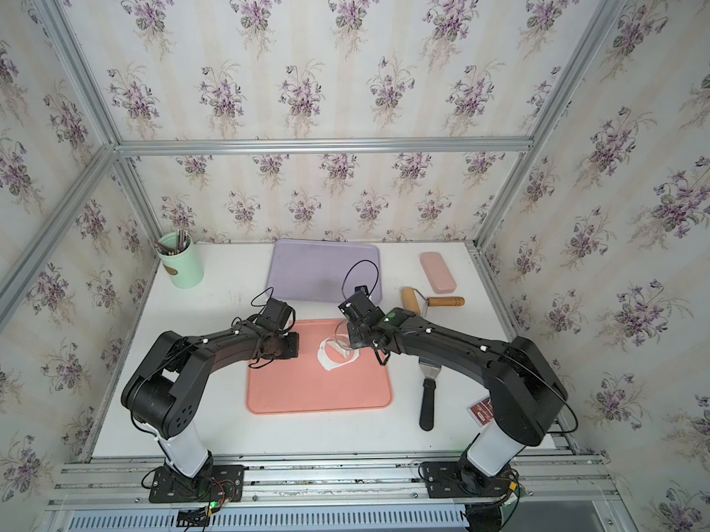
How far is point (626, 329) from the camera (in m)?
0.732
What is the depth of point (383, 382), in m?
0.896
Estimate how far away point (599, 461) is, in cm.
78.7
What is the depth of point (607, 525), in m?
0.705
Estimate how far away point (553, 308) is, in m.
0.935
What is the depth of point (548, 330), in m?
0.952
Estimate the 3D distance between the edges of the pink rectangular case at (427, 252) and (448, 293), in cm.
17.3
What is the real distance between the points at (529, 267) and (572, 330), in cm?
23.7
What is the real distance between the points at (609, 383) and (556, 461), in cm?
21.9
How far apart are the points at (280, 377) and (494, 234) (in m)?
0.908
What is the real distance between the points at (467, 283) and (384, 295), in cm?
28.8
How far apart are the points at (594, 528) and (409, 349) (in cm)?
59.9
